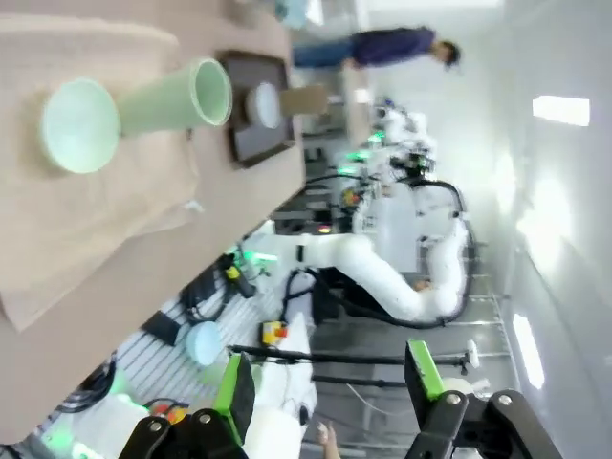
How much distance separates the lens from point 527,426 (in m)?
0.08

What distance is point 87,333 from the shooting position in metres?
0.45

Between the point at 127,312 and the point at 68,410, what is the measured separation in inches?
8.42

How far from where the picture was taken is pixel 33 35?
0.933 feet

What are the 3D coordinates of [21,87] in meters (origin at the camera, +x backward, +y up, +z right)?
(-0.294, 0.182, -0.340)

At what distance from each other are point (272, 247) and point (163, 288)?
65.2cm

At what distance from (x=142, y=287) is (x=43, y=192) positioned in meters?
0.29

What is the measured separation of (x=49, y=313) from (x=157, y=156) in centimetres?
34.9

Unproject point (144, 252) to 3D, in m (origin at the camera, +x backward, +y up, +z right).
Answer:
(-0.602, -0.030, -0.290)

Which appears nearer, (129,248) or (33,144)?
(33,144)

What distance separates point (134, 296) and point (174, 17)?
577 millimetres

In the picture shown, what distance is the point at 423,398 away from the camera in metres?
0.10

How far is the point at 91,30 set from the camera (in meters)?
0.38

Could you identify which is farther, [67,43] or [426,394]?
[67,43]

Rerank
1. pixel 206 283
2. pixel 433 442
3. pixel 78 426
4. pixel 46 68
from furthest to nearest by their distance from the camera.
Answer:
pixel 206 283 > pixel 78 426 > pixel 46 68 > pixel 433 442

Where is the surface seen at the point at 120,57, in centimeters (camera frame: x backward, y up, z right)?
(-46.1, 29.2, -29.3)

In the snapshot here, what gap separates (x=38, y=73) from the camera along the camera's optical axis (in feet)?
1.04

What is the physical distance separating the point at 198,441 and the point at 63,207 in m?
0.43

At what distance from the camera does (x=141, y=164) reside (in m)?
0.55

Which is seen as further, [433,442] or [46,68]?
[46,68]

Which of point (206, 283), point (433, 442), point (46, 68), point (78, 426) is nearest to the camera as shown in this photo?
point (433, 442)

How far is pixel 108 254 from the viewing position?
49.8cm

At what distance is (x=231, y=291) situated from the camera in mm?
1194
